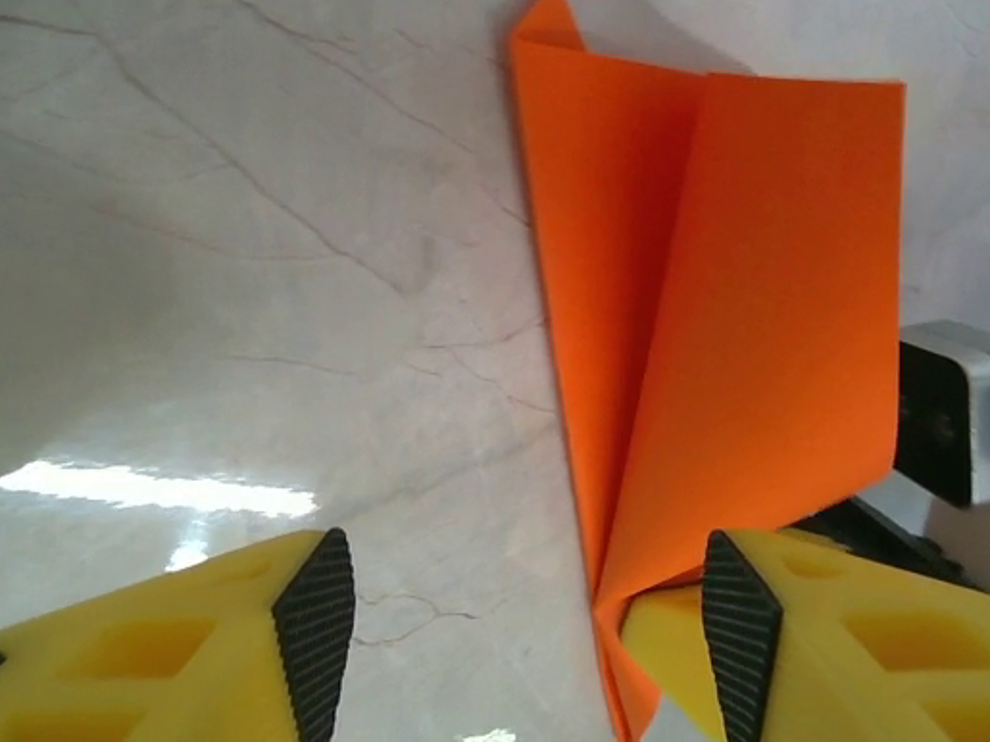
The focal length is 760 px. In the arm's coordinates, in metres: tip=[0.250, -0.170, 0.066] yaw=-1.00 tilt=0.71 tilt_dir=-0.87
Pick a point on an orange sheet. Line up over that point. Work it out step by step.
Orange sheet: pixel (716, 212)
Going straight down, the gripper lands at: (331, 408)
Offset right in the picture: about 0.072 m
Offset up in the picture: about 0.026 m
Picture right, in the arm's axes = (cos(yaw), sin(yaw)) = (cos(-1.00), sin(-1.00)) = (0.540, -0.841)
Picture up, in the arm's axes = (-sin(yaw), cos(yaw)) = (0.841, 0.540)
Move = offset right * picture right + offset up * picture up = 0.072 * (0.540, -0.841) + 0.026 * (0.841, 0.540) = (0.061, -0.047) m
Goal = tip + move = (0.250, -0.170) + (0.061, -0.047) = (0.311, -0.217) m
Distance to move = sqrt(0.061^2 + (-0.047)^2) = 0.077 m
Already lined up (within 0.02 m)? 0.077 >= 0.02, so no
